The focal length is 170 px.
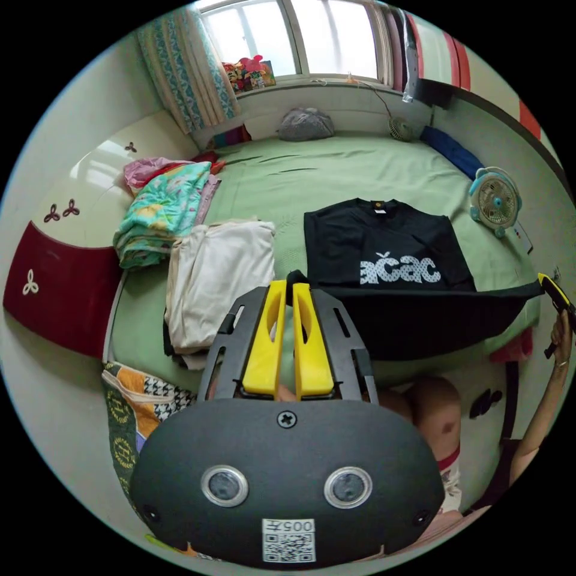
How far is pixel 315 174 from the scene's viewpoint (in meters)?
0.758

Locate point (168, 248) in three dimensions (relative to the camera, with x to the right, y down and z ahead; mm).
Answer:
(-496, -184, 566)

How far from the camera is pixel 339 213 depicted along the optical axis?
58.5cm

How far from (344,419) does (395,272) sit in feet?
1.751

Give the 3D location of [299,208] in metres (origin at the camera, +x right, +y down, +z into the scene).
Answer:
(0.034, -0.350, 0.641)

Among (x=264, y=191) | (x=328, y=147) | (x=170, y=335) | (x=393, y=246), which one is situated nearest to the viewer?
(x=170, y=335)

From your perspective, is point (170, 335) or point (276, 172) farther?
point (276, 172)

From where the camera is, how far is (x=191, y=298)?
0.377 meters

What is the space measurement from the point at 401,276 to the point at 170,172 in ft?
4.001

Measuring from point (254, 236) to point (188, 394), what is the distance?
1.925ft

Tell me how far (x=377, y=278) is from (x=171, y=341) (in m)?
0.590

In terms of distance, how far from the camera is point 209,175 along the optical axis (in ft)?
2.548

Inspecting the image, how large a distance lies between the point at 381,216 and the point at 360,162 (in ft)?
1.879

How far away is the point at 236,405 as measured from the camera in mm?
50

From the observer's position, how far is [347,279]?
1.575 feet

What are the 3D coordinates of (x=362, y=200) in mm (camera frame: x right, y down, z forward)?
(303, -393, 610)

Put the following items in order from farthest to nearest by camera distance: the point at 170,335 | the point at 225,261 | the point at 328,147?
the point at 328,147 → the point at 225,261 → the point at 170,335

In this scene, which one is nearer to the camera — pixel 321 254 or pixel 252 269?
pixel 252 269

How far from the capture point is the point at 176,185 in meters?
0.592

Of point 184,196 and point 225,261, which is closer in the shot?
point 225,261

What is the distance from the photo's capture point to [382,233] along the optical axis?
21.63 inches

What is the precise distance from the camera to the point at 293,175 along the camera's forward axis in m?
0.782

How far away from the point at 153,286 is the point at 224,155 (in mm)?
1260
